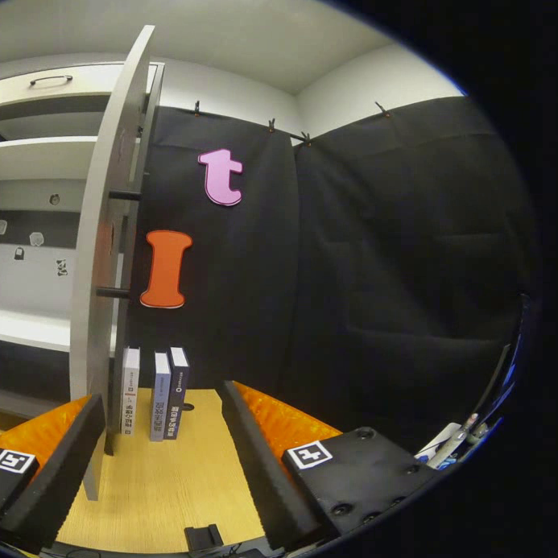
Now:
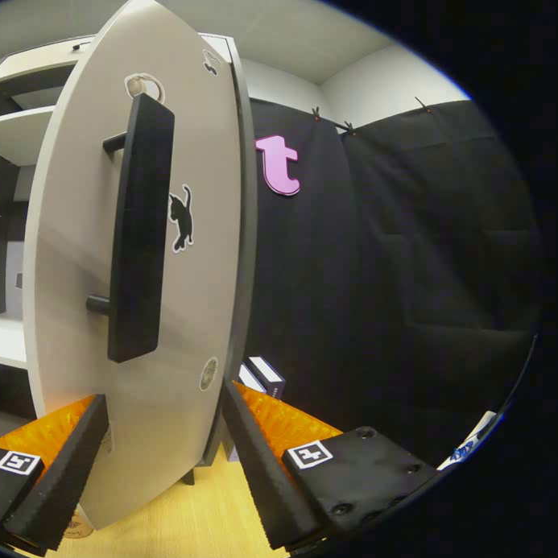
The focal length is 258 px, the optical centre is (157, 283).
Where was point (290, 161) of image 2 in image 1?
[233, 173]
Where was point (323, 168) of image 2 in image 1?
[268, 179]
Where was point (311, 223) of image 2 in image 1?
[249, 231]
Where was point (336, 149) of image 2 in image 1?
[286, 160]
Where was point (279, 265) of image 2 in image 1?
[213, 269]
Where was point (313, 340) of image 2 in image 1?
[250, 339]
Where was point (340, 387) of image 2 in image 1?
[282, 387]
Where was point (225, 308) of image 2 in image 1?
hidden
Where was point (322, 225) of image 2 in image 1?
[261, 232]
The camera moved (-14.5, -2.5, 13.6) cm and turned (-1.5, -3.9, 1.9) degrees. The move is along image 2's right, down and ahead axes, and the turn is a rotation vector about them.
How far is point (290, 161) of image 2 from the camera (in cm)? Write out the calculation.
Same point in image 1: (233, 173)
Lens distortion: too large to triangulate
Depth by eye ~ 80.6 cm
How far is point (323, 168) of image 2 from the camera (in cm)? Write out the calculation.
Same point in image 1: (268, 179)
Lens distortion: too large to triangulate
Depth by eye ~ 80.9 cm
